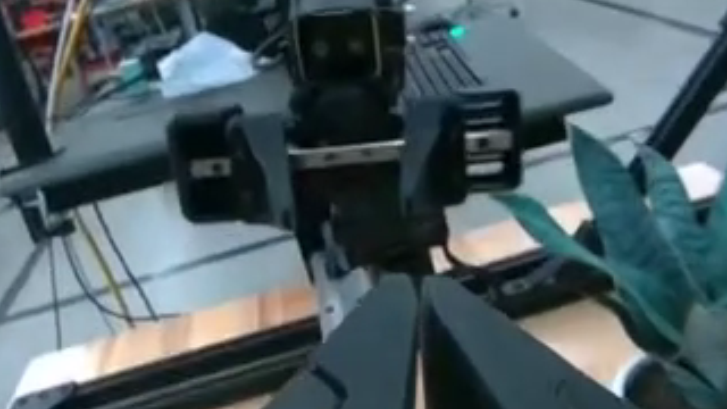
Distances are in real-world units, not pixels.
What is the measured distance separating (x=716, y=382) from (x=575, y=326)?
0.32m

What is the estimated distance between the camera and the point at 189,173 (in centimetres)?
39.7

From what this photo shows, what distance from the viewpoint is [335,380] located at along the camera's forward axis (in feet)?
0.24

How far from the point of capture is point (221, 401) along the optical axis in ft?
2.40

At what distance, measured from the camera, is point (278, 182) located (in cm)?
36.8

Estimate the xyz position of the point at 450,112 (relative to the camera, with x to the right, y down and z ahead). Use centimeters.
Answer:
(4.6, -4.9, 39.0)

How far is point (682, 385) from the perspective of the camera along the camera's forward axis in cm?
40.4

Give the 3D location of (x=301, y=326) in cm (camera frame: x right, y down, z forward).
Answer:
(-6.6, 12.6, 77.4)

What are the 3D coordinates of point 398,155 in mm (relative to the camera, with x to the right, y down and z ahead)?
(19, -27, 397)

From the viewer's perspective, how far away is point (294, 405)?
67mm

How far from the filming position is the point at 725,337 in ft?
1.30

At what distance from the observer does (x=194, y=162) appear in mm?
395

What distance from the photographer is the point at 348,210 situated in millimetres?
404
